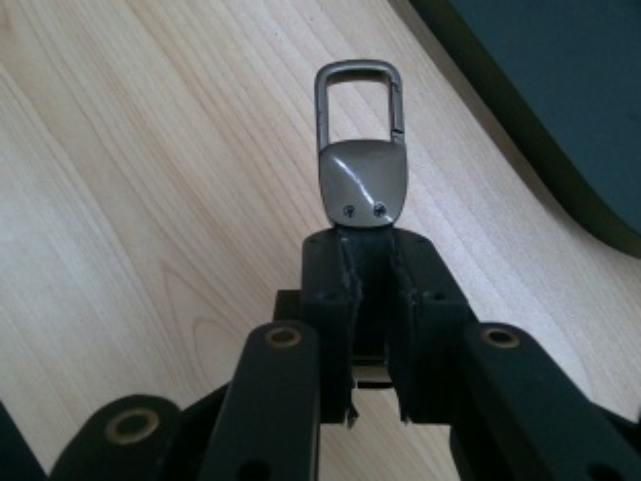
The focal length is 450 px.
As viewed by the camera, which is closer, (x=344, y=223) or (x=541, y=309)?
(x=344, y=223)

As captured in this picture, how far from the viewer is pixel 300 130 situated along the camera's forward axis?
0.210 meters

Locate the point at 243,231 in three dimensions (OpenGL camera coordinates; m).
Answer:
(-0.036, 0.004, -0.209)

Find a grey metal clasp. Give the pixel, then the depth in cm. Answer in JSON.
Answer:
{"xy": [360, 149], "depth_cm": 9.0}

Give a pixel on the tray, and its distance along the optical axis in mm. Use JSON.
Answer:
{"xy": [609, 118], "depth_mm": 202}

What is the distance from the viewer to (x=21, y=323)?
212 millimetres

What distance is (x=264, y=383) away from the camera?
6.1 centimetres

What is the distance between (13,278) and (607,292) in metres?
0.278

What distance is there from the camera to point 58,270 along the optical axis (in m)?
0.212

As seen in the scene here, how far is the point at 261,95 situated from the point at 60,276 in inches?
5.05

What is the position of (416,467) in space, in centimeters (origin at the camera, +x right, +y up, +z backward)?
(4.4, -10.3, -20.2)

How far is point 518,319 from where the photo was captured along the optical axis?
0.203 m

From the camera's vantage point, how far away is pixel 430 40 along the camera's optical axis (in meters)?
0.209

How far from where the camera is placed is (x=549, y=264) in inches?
7.99

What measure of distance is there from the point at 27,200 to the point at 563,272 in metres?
0.254

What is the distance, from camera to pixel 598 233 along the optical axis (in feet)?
0.644

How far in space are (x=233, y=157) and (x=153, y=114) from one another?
0.145 ft

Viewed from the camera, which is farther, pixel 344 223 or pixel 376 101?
pixel 376 101
